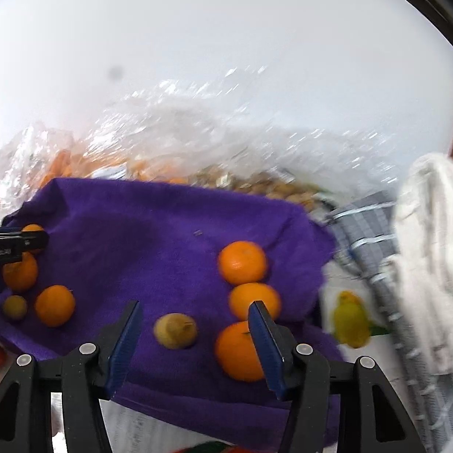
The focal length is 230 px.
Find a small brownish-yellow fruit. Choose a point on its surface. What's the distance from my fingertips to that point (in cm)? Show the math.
Where the fingertips would meet: pixel (198, 309), depth ≈ 12.9 cm
Small brownish-yellow fruit: pixel (176, 331), depth ≈ 14.2 cm
Forward = object depth − fingertip depth = 14.2 − 12.9 = 1.3 cm
Right of the fingertips ≈ -1.4 cm
Down from the fingertips ≈ 1.9 cm
Straight-line distance = √(forward² + right² + down²) = √(1.3² + (-1.4)² + 1.9²) = 2.7 cm
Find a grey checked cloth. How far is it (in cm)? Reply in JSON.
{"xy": [361, 227], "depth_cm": 20.1}
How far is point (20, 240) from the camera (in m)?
0.134
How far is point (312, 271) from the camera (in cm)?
16.8
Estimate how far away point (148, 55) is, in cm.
23.3
